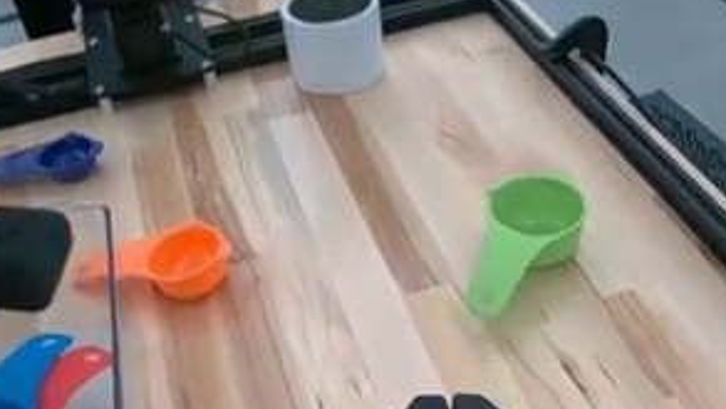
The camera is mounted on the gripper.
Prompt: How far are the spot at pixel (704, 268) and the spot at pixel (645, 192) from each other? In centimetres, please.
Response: 9.6

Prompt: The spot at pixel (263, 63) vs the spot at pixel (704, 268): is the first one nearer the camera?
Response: no

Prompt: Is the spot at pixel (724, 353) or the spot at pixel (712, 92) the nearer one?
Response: spot at pixel (724, 353)

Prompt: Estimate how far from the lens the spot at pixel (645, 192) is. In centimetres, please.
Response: 66.3

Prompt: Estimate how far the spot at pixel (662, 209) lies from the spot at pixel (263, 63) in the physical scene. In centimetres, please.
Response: 45.2

